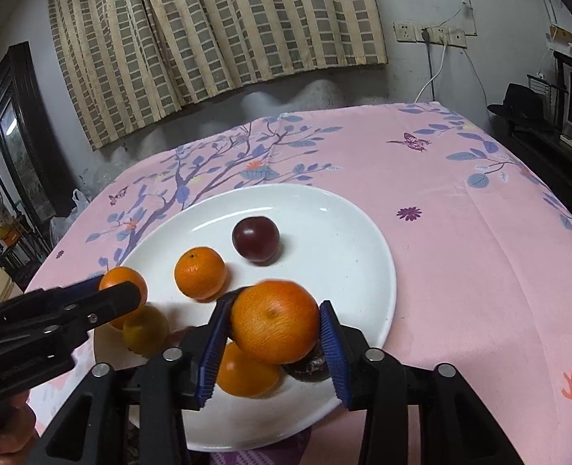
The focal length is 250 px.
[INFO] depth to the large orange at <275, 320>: 4.0 in
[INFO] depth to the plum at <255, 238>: 8.1 in
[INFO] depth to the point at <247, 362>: 4.8 in
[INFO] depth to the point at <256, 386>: 4.7 in
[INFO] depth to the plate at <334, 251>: 8.3 in
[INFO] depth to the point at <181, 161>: 20.3 in
